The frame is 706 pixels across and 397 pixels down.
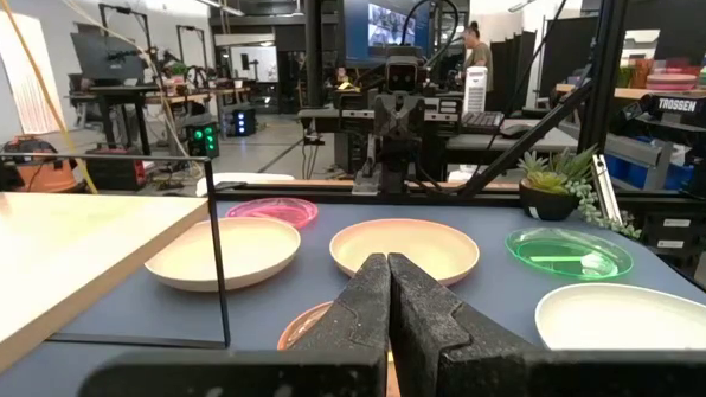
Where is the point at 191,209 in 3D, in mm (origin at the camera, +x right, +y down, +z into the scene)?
(-125, 8, 297)

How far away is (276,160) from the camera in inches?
187.39

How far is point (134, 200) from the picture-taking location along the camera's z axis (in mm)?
320

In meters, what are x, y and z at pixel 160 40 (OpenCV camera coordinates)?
(-2.421, -1.982, 4.855)

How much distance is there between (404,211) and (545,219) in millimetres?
248

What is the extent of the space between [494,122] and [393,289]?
4.023ft

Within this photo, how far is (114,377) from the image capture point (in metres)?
0.04

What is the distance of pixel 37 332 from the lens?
162 mm

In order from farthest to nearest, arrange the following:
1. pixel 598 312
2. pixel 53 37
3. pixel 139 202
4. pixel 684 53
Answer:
pixel 53 37 > pixel 684 53 > pixel 598 312 > pixel 139 202

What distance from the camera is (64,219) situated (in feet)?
0.92

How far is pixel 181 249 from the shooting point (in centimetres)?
53.3

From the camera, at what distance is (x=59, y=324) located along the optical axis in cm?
17.2

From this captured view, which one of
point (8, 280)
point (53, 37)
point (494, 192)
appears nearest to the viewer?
point (8, 280)

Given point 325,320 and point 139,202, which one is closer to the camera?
point 325,320

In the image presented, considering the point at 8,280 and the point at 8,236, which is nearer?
the point at 8,280

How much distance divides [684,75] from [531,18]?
3340 mm

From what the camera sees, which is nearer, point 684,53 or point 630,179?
point 630,179

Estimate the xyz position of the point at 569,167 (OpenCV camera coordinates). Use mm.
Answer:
(380, -54, 669)

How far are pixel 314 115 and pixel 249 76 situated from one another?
471.6 cm

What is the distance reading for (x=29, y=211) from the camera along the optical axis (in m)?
0.30

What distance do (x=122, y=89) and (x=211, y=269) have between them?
4203 mm

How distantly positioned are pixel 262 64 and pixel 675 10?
4.52 metres

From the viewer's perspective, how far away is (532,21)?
5.08 meters
